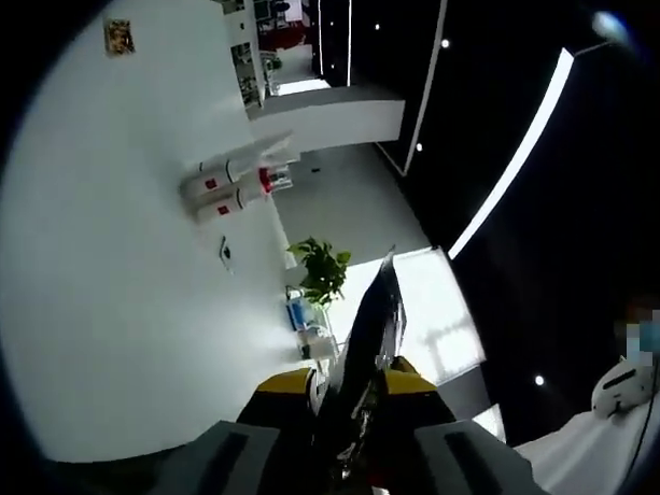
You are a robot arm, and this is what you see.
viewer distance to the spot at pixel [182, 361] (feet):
0.6
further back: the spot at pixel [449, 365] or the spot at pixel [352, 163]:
spot at pixel [352, 163]
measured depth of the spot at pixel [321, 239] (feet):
9.8
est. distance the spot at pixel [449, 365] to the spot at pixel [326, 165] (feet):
11.3
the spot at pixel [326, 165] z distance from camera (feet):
11.7
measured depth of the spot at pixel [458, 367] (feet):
7.3
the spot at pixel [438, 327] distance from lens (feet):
8.1
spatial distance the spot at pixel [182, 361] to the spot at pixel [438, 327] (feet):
9.4
